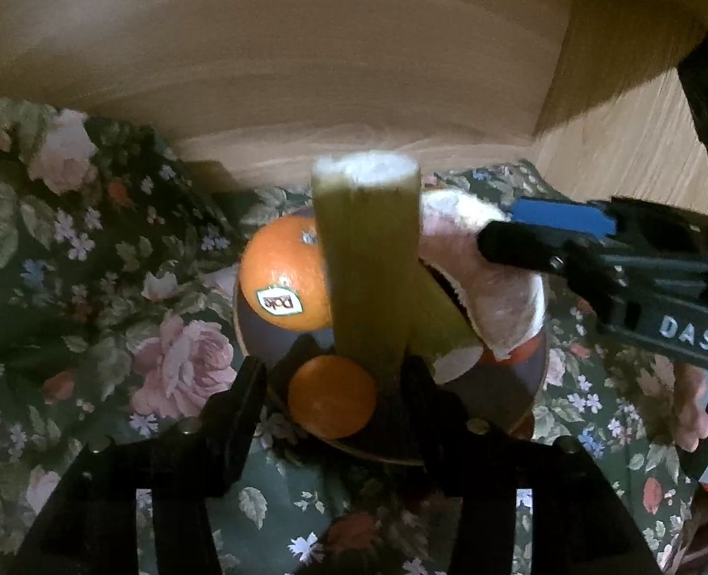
Please report the distance between the lens and the smaller orange. In centimetres, please. (Use "not visible" if it's out of view.)
10.6 cm
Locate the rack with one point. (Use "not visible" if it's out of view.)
not visible
Give me the range from the camera to the dark plate at pixel <502, 378>. In centimetres, please. (Use "not visible" if it's out of view.)
15.9 cm
Distance, point <378, 251> to point <395, 513> in centimetres?
11.1 cm
Say the depth of the Dole sticker. In centimetres, please. (Use "not visible" if it's out of view.)
13.3 cm
